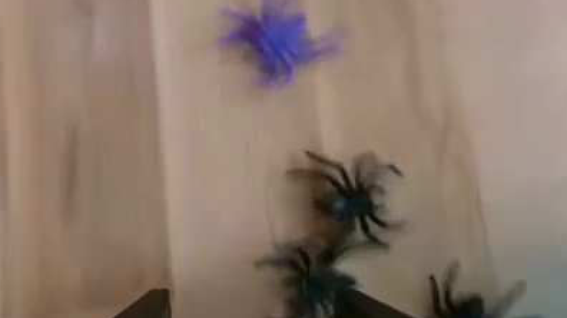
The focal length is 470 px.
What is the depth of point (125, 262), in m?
0.120
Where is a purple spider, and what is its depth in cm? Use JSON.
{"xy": [274, 35], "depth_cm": 13.0}
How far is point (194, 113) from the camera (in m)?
0.126
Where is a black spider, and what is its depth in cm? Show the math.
Pixel: (347, 205)
Edge pixels: (330, 219), (375, 156)
Span in the image = sqrt((375 - 330)**2 + (219 - 156)**2) = 77 px
Real span ~ 2.2 cm
Distance = focal length * real span / span in the image = 470 * 2.2 / 77 = 13.4 cm
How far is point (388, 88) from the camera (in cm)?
13.1
